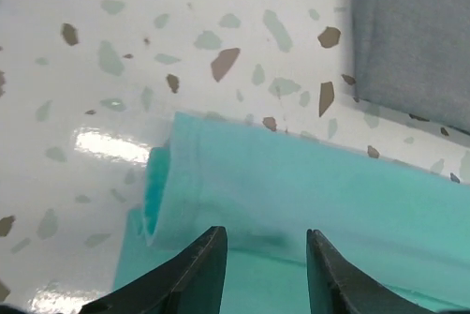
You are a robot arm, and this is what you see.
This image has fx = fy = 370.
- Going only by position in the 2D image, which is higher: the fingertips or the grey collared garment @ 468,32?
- the grey collared garment @ 468,32
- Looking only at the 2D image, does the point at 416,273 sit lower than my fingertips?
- yes
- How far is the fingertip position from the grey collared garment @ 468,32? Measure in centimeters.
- 22.6 cm
